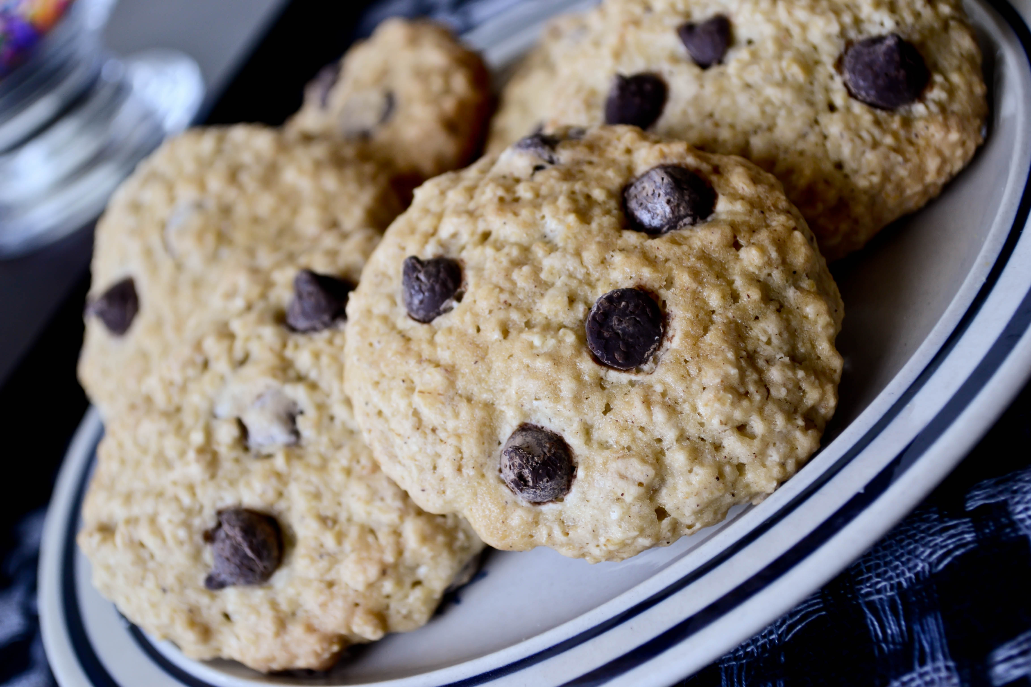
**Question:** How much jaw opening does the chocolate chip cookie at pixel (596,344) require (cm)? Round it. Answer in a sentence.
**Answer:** A gripper closing on the chocolate chip cookie at pixel (596,344) needs an opening of about 6 centimetres.

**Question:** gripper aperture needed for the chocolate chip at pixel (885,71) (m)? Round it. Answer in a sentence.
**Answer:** The chocolate chip at pixel (885,71) is roughly 0.01 metres across.

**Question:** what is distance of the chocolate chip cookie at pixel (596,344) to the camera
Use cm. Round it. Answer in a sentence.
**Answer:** The z-distance from the camera to the chocolate chip cookie at pixel (596,344) is 15 centimetres.

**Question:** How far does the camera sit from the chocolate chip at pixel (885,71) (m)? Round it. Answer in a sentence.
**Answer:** In camera coordinates, the chocolate chip at pixel (885,71) has a depth of 0.17 metres.

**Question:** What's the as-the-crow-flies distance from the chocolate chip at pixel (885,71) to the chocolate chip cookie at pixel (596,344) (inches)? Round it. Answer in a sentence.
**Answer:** distance from the chocolate chip at pixel (885,71) to the chocolate chip cookie at pixel (596,344) is roughly 2 inches

